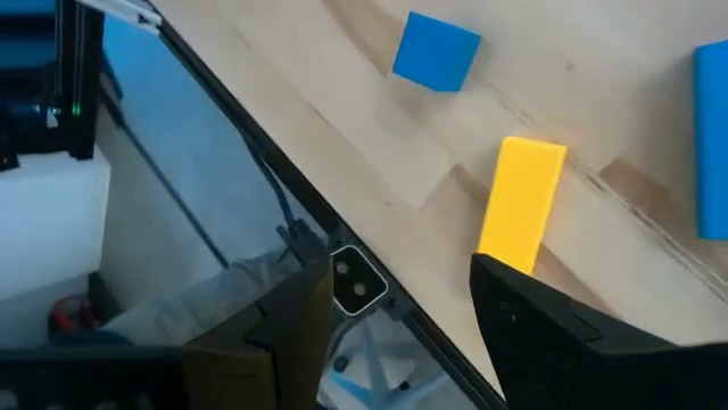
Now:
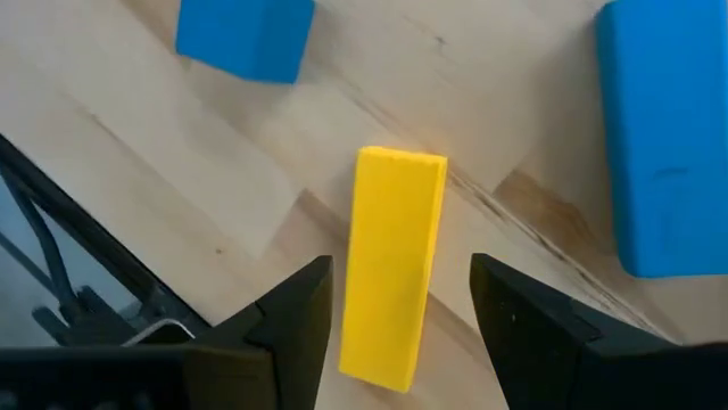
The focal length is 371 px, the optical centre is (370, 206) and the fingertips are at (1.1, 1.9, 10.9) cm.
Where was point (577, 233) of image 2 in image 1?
[666, 208]
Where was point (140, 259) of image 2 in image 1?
[330, 205]
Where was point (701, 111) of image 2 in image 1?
out of view
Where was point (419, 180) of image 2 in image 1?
[544, 162]
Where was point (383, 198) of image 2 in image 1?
[517, 171]
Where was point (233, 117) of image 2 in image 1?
[412, 113]
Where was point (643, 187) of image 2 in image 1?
[715, 176]
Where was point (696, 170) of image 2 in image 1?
out of view
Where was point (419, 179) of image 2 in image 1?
[544, 161]
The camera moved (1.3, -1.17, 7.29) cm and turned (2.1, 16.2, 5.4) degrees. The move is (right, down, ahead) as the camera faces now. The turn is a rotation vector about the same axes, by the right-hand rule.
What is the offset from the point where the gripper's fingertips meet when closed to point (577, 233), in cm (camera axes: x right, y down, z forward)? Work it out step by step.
Same point in image 1: (666, 208)
Lens distortion: small
Corrected for the turn = (666, 208) rotated by (-2.1, -16.2, -5.4) degrees = (523, 201)
Shift in x = 523 - 577 = -54 px
Pixels from centre = 523 - 370 = 153 px
Depth = (focal length * move right - pixels from centre * move ahead) / shift = (371 * 1.3 - 153 * 7.29) / (-54) = (482.3 - 1115.37) / (-54) = -633.07 / (-54) = 11.7 cm
Right of the camera = (x - centre x) * depth / focal length = (577 - 370) * 11.7 / 371 = 6.5 cm
Down from the camera = (y - centre y) * depth / focal length = (233 - 206) * 11.7 / 371 = 0.9 cm
From the fingertips = (right, down, depth) - fingertips = (6.5, 0.9, 11.7) - (1.1, 1.9, 10.9) = (5.4, -1.0, 0.8) cm
Between the fingers? no
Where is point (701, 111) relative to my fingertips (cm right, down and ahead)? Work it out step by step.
Same point in image 1: out of view, so can't triangulate
Estimated depth ~ 9.1 cm
Right of the camera = (x - centre x) * depth / focal length = (701 - 370) * 9.1 / 371 = 8.1 cm
Down from the camera = (y - centre y) * depth / focal length = (111 - 206) * 9.1 / 371 = -2.3 cm
From the fingertips = (right, down, depth) - fingertips = (8.1, -2.3, 9.1) - (1.1, 1.9, 10.9) = (7.0, -4.2, -1.8) cm
Between the fingers? no
